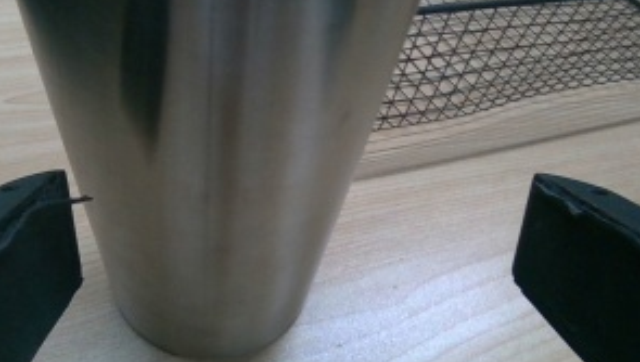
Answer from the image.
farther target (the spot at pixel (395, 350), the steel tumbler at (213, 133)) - the spot at pixel (395, 350)
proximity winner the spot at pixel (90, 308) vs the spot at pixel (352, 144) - the spot at pixel (352, 144)
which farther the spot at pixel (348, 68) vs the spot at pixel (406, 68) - the spot at pixel (406, 68)
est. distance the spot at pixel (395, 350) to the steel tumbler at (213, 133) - 141 mm
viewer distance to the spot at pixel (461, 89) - 322 mm
